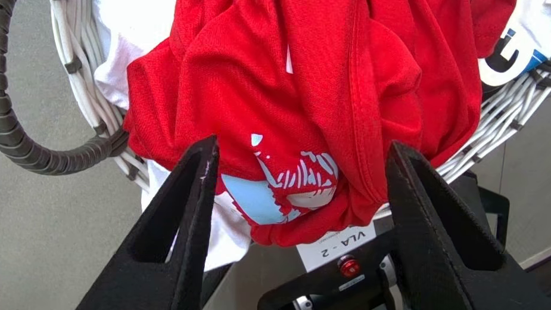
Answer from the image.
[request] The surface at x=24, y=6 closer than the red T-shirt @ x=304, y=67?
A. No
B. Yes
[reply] A
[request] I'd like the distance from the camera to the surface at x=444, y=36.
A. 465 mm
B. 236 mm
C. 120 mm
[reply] B
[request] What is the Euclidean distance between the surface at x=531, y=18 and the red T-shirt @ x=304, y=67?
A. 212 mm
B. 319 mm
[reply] A
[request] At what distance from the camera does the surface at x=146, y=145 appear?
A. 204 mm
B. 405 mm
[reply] A
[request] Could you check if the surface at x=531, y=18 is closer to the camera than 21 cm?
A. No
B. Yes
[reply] A
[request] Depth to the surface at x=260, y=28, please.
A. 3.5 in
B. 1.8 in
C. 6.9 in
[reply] C
